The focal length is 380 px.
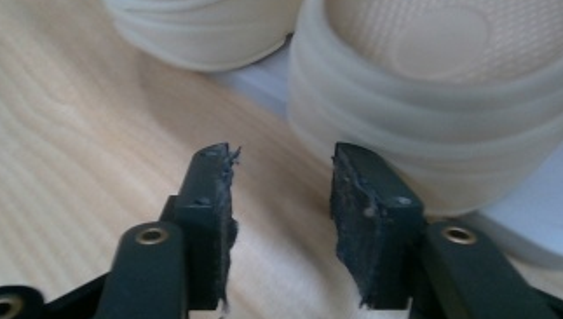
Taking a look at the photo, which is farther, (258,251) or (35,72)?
(35,72)

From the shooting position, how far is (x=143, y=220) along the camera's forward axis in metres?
0.145

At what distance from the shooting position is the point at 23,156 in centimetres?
16.4

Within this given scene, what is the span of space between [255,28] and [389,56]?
0.054 meters

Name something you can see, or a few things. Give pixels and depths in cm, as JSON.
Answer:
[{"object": "cream sandals", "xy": [441, 68], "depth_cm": 12.1}]

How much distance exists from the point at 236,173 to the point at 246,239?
0.028 m

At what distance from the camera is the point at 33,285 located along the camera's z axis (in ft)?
0.439

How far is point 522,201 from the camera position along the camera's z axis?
0.129 m

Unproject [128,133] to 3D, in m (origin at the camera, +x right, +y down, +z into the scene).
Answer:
(-0.070, -0.012, 0.167)

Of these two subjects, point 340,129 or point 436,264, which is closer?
point 436,264

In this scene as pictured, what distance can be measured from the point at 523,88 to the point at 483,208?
5.3 centimetres

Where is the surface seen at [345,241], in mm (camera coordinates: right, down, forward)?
(15, 20, 93)

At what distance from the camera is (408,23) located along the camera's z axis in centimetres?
13.0

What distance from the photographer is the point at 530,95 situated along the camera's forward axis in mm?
88

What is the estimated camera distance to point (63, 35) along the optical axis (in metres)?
0.204

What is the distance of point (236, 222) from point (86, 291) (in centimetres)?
7.7

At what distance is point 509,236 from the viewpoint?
126 mm

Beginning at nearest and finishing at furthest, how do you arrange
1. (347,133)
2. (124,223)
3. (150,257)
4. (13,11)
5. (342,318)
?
(150,257) < (347,133) < (342,318) < (124,223) < (13,11)
